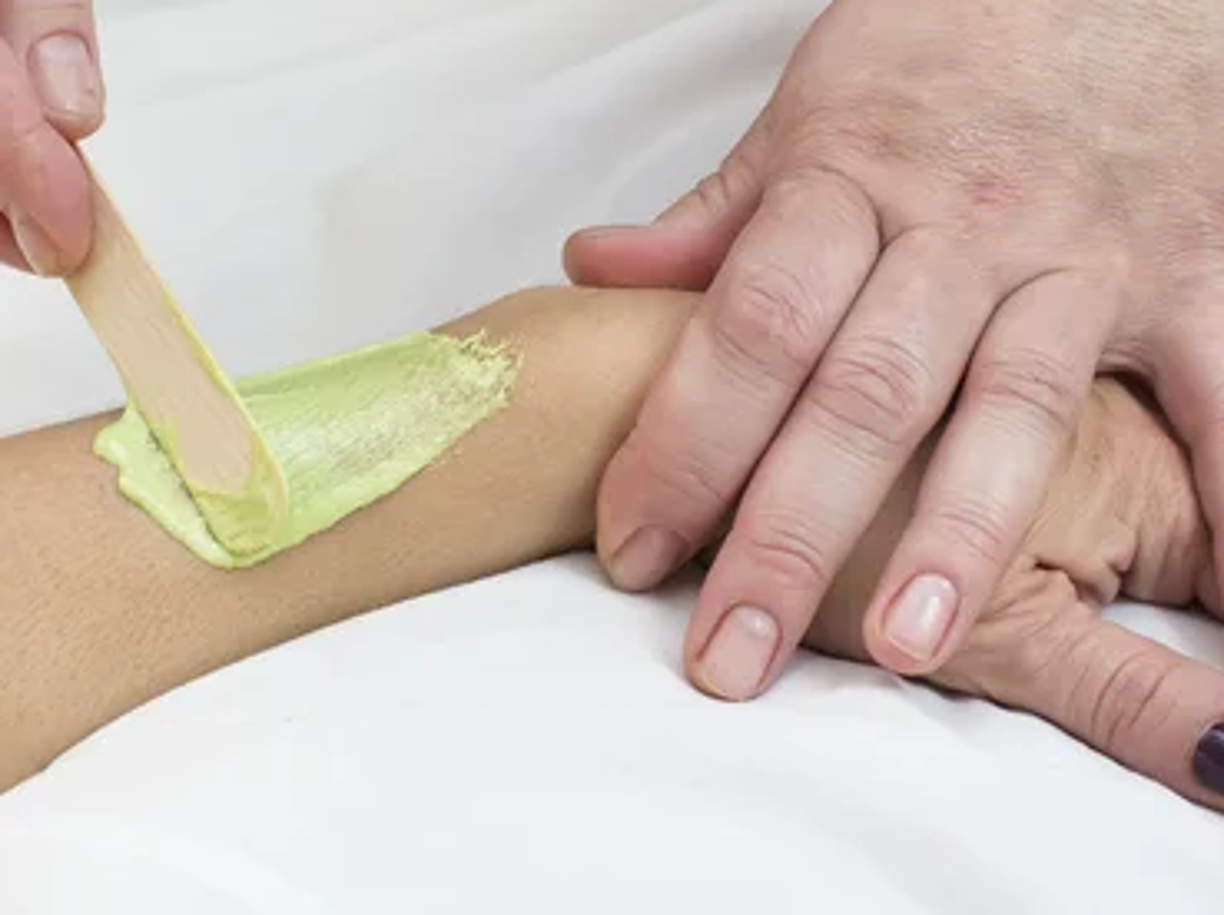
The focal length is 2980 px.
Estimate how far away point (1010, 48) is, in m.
0.646
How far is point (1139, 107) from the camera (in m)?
0.645
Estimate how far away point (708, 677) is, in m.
0.561
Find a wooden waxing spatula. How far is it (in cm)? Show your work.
Location: (167, 366)
Edge pixels: (94, 177), (240, 551)
Size in pixels = √((240 − 94)² + (551 − 177)²) = 401 px
Physical size ≈ 7.5 cm
Distance = focal length × physical size ÷ size in pixels = 2980 × 7.5 ÷ 401 = 55.7 cm
